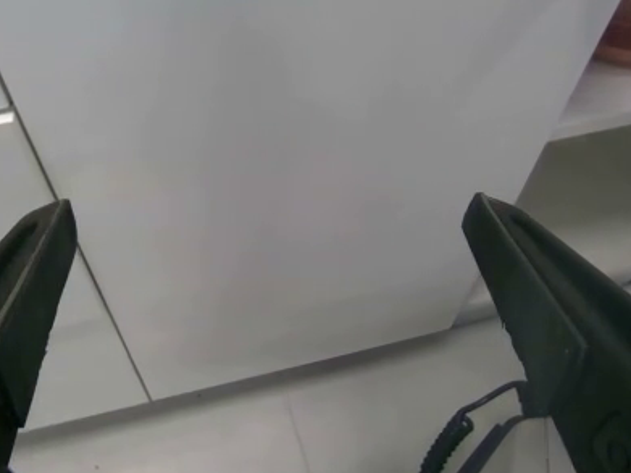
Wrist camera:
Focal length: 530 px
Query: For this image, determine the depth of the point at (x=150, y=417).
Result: 68.5 cm.
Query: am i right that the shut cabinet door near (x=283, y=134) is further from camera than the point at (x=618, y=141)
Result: No.
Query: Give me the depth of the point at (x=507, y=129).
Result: 41.9 cm.
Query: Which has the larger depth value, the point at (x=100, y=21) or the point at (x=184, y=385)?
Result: The point at (x=184, y=385).
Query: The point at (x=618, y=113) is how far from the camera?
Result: 49.7 cm.
